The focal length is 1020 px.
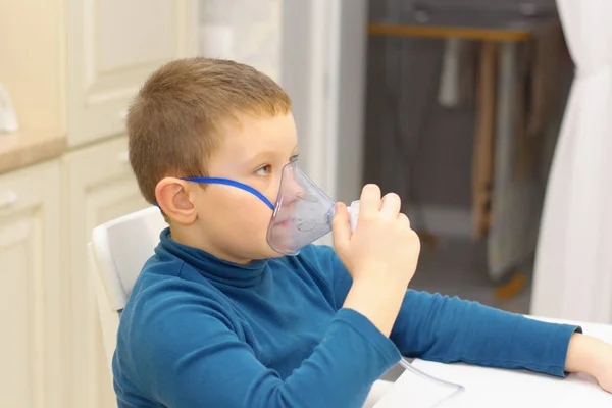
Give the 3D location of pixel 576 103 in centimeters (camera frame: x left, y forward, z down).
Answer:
(-73, 274, -27)

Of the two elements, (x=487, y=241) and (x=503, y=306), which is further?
(x=487, y=241)

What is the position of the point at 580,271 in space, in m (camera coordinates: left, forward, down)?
(-0.74, 2.74, 0.18)

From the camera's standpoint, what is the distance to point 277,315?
1248 millimetres

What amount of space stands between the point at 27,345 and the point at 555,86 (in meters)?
3.08

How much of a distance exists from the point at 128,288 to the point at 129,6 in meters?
1.38

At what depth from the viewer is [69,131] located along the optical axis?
7.73ft

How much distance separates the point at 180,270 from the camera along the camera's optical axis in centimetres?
119

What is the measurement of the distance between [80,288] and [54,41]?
1.92 feet

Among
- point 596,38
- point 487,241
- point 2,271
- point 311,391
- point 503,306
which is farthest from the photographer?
point 487,241

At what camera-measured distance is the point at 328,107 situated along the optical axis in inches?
121

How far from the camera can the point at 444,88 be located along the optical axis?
14.6ft

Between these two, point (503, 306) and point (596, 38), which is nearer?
point (596, 38)

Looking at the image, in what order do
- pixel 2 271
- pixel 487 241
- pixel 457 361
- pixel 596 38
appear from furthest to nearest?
pixel 487 241 > pixel 596 38 > pixel 2 271 > pixel 457 361

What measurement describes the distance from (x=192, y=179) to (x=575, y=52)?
1780mm

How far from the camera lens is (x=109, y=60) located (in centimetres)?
253

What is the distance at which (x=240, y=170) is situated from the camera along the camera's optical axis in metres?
1.20

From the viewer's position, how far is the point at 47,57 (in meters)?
2.33

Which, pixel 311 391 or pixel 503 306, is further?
pixel 503 306

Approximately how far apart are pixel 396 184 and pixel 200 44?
2325 millimetres

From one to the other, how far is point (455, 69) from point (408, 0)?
70 centimetres

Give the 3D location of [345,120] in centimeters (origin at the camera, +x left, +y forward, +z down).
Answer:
(-12, 324, -26)

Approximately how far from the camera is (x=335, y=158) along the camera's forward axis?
122 inches
